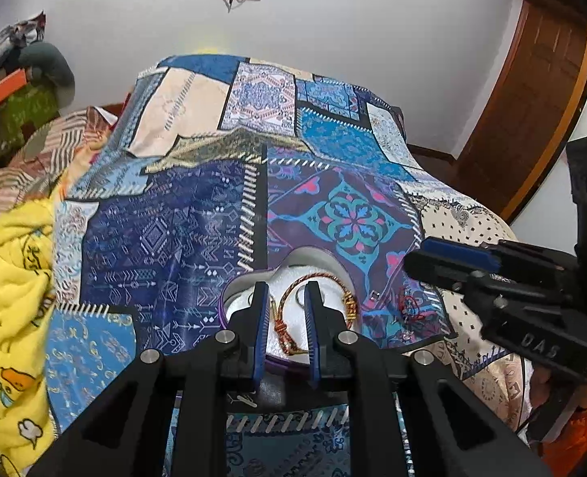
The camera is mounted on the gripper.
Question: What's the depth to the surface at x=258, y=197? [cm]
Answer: 26 cm

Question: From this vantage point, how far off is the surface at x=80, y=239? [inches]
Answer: 8 in

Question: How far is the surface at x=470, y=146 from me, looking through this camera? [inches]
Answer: 65 in

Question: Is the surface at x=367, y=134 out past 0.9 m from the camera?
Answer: no

